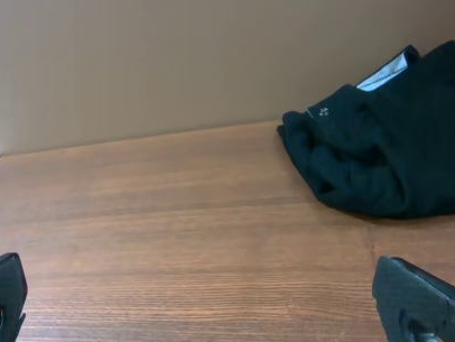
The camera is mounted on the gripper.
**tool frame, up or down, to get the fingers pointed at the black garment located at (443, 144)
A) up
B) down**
B)

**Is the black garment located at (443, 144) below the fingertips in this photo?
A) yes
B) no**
B)

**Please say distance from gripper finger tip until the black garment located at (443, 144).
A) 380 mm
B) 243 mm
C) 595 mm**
A)

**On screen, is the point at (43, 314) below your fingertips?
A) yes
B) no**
A)

